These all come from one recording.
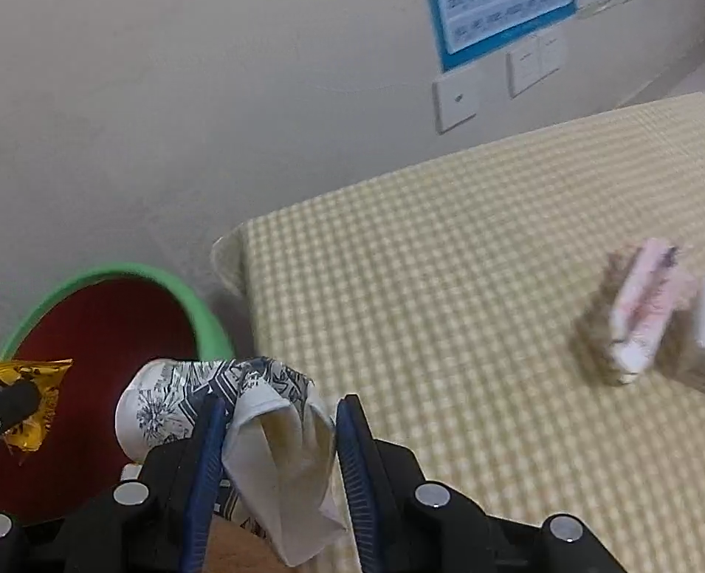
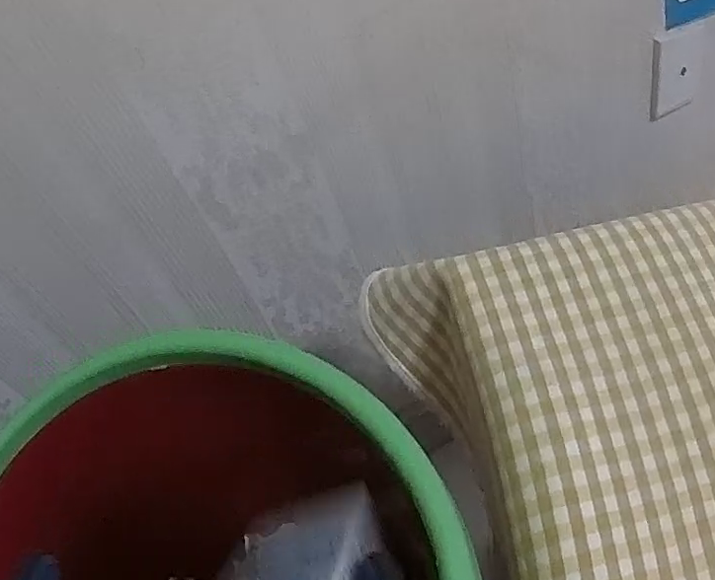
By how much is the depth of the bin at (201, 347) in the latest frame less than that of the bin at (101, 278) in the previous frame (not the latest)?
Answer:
99 mm
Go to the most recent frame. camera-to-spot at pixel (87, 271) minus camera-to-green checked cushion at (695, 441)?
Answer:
146 mm
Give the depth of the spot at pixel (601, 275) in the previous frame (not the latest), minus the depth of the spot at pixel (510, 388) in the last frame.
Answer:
43 mm
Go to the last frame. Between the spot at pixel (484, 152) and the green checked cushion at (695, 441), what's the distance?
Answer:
304 mm
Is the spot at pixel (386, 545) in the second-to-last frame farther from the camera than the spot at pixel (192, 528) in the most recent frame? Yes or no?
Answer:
No
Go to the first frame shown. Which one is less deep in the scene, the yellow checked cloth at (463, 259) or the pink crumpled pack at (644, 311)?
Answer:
The pink crumpled pack
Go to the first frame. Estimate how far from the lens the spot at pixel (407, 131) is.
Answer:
626 mm
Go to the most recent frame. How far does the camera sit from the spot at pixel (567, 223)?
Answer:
577 mm
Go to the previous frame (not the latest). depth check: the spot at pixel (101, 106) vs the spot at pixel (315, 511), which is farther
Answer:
The spot at pixel (101, 106)
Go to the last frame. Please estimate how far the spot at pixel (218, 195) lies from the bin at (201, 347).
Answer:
154 mm
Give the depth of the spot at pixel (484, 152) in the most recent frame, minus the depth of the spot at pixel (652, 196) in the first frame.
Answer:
154 mm
